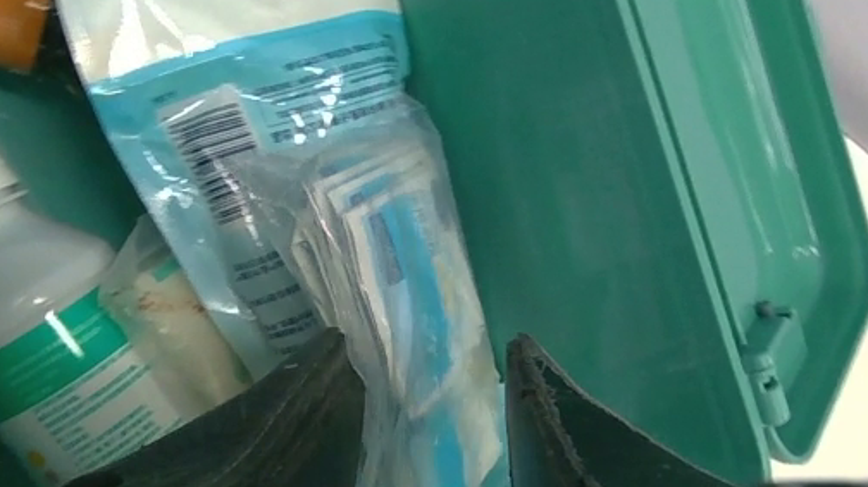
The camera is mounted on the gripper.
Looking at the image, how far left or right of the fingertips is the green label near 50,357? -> Looks like 82 mm left.
